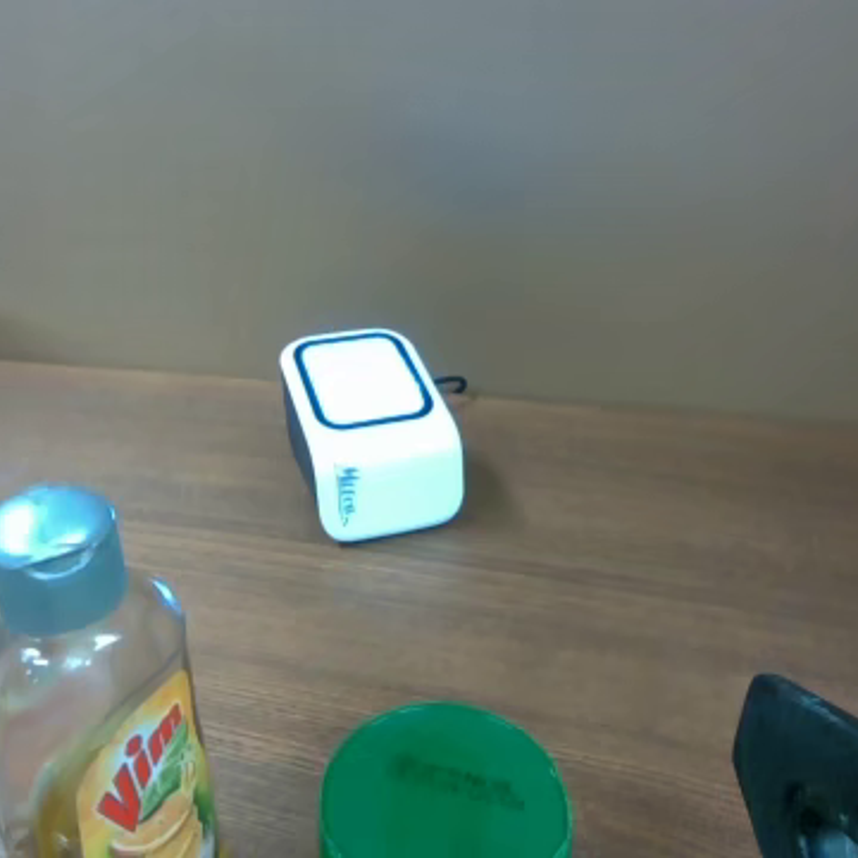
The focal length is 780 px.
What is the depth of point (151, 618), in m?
0.199
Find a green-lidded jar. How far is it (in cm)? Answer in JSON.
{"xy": [444, 785], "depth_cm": 20.5}
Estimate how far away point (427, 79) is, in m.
0.545
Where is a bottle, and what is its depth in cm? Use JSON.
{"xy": [98, 785], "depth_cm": 19.2}
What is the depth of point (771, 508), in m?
0.474
